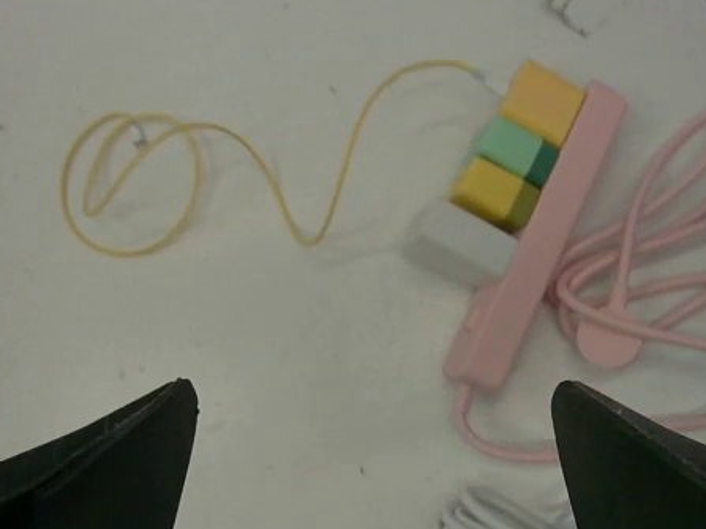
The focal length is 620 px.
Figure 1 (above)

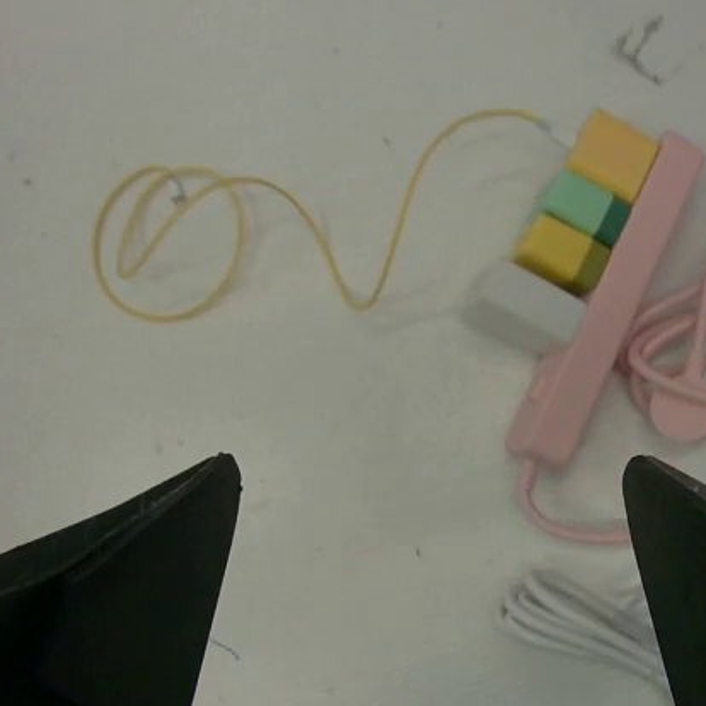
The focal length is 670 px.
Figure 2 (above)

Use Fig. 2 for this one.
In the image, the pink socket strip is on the right.
